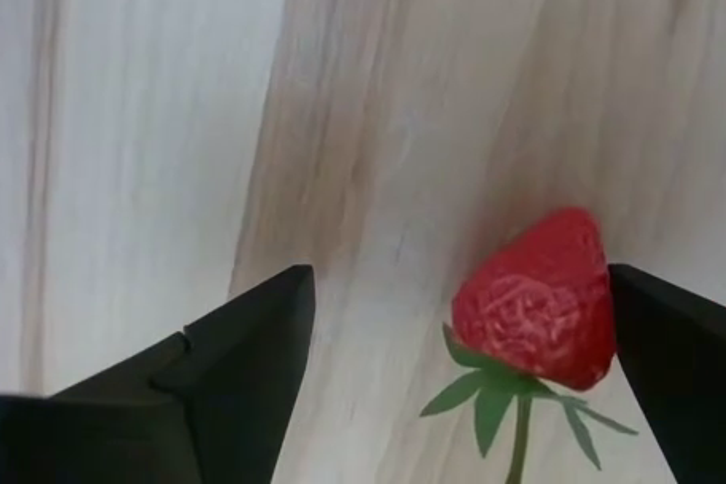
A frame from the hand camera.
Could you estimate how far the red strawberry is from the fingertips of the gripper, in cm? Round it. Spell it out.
Two centimetres.
